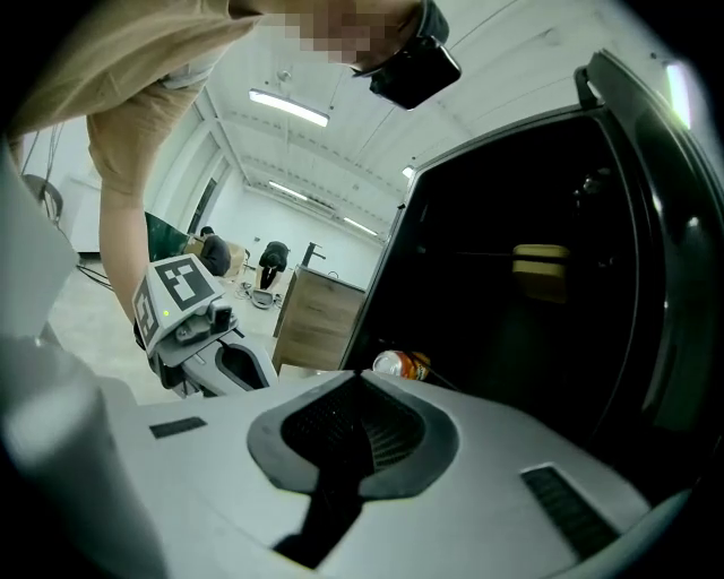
Quick sanity check: pixel (252, 328) more than 3 m out from the camera? Yes or no?

no

Quick sanity check: pixel (291, 198) more than 9 m out from the camera? Yes or no?

no

Quick sanity check: pixel (213, 244) more than 1.2 m out from the camera? Yes or no?

yes

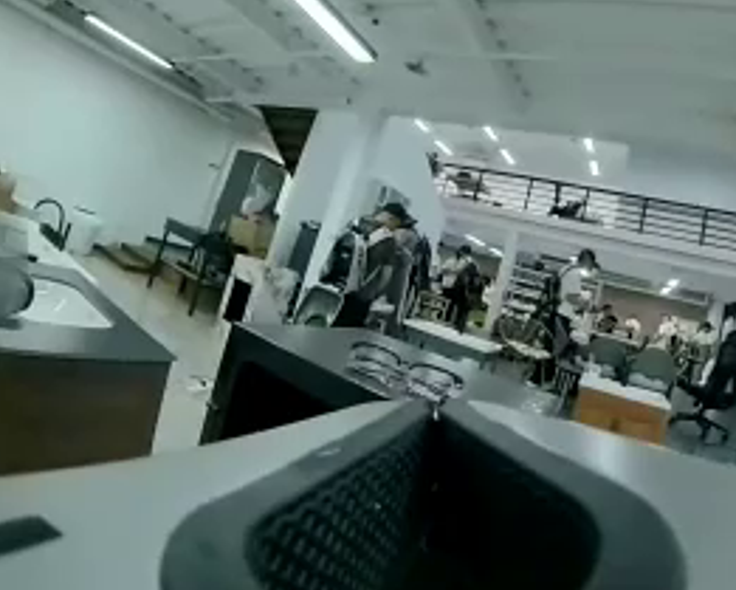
Quick sanity check: pixel (119, 393) more than 0.5 m out from the camera? Yes or no?

yes

Quick sanity check: pixel (238, 91) more than 8 m out from the camera? Yes or no?

no

Quick sanity check: pixel (241, 170) more than 2 m out from the camera? Yes or no?

yes

